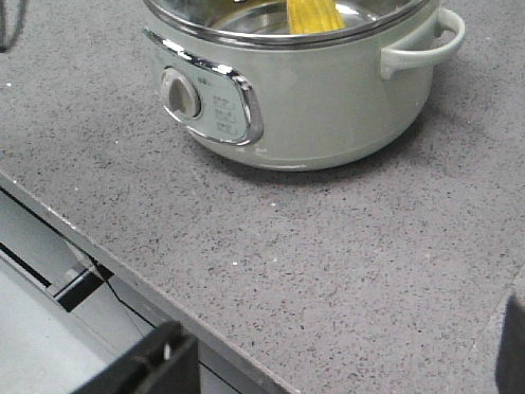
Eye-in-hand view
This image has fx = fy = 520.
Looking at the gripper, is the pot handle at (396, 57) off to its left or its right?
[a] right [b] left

[a]

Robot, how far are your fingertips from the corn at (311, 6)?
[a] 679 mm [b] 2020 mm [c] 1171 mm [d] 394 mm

[d]

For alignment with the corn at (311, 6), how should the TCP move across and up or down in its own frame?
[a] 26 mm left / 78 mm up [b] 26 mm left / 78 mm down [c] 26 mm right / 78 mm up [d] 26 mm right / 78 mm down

[a]

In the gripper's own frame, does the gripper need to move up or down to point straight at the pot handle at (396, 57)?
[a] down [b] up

[b]

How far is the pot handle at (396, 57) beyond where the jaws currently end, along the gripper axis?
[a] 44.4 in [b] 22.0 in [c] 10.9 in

[c]

